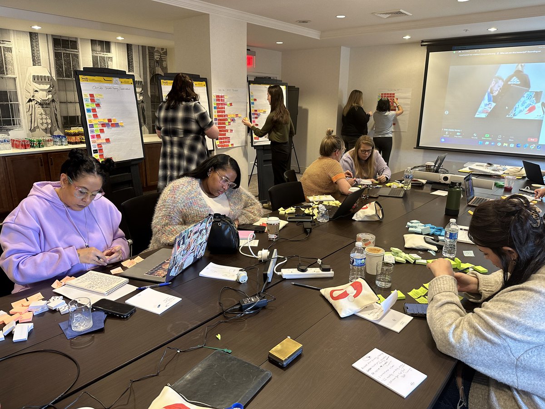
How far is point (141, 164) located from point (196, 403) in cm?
539

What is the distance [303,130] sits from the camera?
745cm

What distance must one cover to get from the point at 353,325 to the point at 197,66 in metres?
4.13

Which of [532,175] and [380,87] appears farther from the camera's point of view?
[380,87]

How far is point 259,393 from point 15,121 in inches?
214

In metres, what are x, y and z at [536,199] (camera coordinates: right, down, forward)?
(2.31, -0.04, 3.19)

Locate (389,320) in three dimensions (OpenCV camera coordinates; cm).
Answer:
(44, 44, 138)

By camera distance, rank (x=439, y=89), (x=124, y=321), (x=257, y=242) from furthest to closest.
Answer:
(x=439, y=89) > (x=257, y=242) > (x=124, y=321)

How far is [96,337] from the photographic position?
125 cm

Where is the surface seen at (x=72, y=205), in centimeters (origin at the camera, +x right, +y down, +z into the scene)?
(-98, 0, 179)

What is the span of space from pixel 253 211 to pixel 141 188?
6.17ft

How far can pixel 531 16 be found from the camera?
14.0 ft

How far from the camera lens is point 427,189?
11.9 feet

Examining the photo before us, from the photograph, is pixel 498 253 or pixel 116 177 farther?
pixel 116 177

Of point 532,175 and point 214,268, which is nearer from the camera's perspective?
point 214,268

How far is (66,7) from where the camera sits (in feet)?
13.7

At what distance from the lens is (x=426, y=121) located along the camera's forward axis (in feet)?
20.7

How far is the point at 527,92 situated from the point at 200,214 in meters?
5.51

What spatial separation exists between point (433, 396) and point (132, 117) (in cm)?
364

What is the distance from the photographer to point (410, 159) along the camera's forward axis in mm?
6613

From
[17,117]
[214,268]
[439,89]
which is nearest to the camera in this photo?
[214,268]

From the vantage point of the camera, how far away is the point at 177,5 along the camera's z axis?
4.00 meters

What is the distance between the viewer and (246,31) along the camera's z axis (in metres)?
4.89
